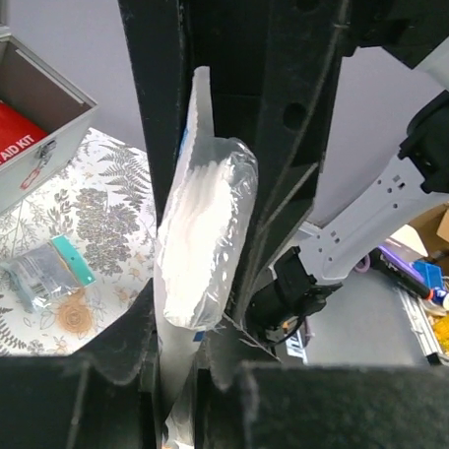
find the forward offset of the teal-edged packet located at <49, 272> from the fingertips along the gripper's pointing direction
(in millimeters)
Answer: Approx. 211 mm.
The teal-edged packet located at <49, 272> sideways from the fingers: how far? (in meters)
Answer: I'd say 0.159 m to the left.
